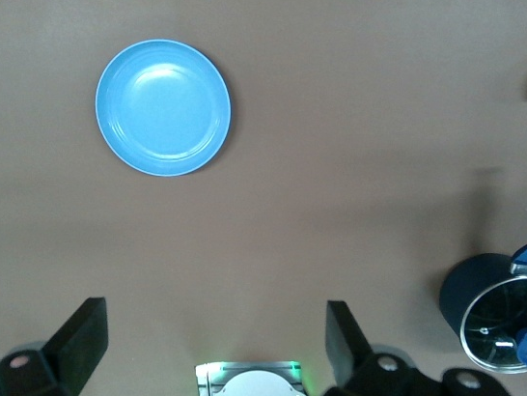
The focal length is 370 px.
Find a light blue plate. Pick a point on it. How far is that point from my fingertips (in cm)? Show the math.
Where the fingertips would meet: at (220, 309), depth: about 16.4 cm
Light blue plate: at (163, 107), depth: about 56.4 cm
Ahead = object depth - fingertip depth = 56.4 - 16.4 = 40.0 cm
Right of the fingertips: about -11.2 cm
Down from the fingertips: about -15.9 cm
Total distance = sqrt(ahead^2 + right^2 + down^2) = sqrt(40.0^2 + (-11.2)^2 + (-15.9)^2) = 44.5 cm
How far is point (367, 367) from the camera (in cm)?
10.4
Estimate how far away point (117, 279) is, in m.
0.651
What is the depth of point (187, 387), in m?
0.710
